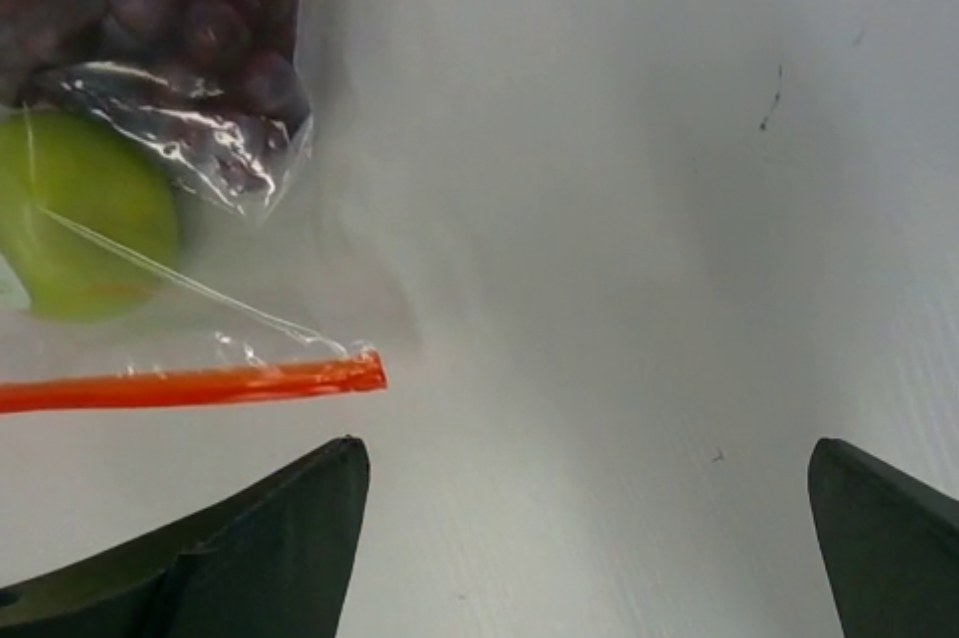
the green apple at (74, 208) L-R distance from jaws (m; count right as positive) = -0.175
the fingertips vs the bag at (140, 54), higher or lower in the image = lower
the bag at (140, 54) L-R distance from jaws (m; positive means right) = -0.148
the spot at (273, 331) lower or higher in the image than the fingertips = higher
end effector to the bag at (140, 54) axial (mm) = 161
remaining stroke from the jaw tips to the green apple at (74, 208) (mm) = 128
